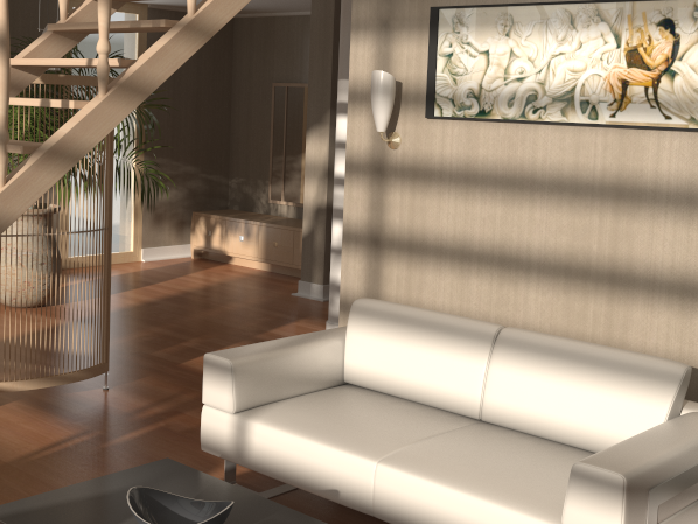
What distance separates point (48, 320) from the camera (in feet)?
23.3

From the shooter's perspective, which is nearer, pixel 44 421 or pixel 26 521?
pixel 26 521

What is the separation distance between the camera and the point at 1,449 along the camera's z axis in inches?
178

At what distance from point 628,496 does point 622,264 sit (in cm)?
133

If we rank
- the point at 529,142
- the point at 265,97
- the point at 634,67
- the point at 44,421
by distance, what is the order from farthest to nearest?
1. the point at 265,97
2. the point at 44,421
3. the point at 529,142
4. the point at 634,67

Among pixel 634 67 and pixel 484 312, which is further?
pixel 484 312

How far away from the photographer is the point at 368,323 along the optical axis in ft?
14.1

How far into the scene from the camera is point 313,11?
8.04 m

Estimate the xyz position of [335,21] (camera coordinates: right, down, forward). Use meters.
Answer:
(-0.10, -1.86, 7.92)

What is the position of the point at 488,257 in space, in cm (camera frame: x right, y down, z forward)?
(59, -2, 443)

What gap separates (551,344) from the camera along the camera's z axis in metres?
3.77

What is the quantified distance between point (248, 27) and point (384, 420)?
274 inches

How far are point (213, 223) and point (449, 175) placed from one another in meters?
5.56

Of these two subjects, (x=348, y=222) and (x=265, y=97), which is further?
(x=265, y=97)

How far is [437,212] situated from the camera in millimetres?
4595

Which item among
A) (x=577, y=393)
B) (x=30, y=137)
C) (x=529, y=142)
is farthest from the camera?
(x=30, y=137)

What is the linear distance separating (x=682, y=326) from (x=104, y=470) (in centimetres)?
238

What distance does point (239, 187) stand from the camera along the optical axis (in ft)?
34.0

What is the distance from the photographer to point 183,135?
9.94 m

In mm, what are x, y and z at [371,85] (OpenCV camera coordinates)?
(102, -789, 4592)

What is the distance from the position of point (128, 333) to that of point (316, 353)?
288 centimetres

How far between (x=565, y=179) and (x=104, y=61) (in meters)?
1.87

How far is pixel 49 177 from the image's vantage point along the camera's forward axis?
374 cm
